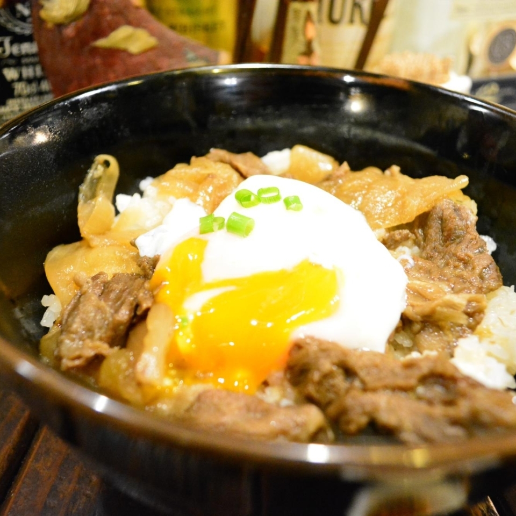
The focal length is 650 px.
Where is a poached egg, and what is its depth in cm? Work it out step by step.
Pixel: (272, 284)
Opposite edges: (156, 300), (401, 267)
Span in the image = sqrt((401 - 156)**2 + (300 - 267)**2) = 247 px
Real span ~ 5.8 cm
Depth = focal length * real span / span in the image = 650 * 5.8 / 247 = 15.3 cm
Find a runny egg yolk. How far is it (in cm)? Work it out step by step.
Pixel: (237, 316)
Opposite edges: (176, 324), (336, 306)
Span in the image = sqrt((336 - 176)**2 + (324 - 306)**2) = 161 px
Real span ~ 3.6 cm
Depth = focal length * real span / span in the image = 650 * 3.6 / 161 = 14.5 cm
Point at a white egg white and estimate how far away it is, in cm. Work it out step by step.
Pixel: (309, 242)
Opposite edges: (191, 212), (404, 300)
Span in the image = sqrt((404 - 191)**2 + (300 - 212)**2) = 230 px
Real span ~ 5.6 cm
Depth = focal length * real span / span in the image = 650 * 5.6 / 230 = 15.8 cm
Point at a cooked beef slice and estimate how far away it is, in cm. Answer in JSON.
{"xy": [398, 393], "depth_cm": 13.2}
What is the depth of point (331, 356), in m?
0.137
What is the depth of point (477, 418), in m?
0.120
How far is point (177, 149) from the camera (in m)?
0.208
